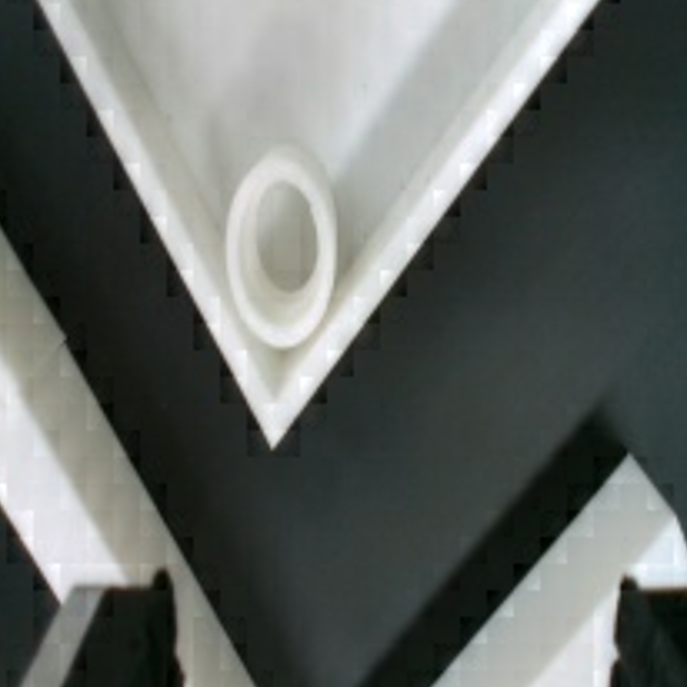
Hey, which is nearer the camera, pixel 315,55 or pixel 338,521? Pixel 315,55 is in front.
Does the gap between the lens and pixel 1,55 exceed 400 millimetres? (Y/N) N
Depth estimate for pixel 655,495, please. No need to be exact. That's 186 millimetres.
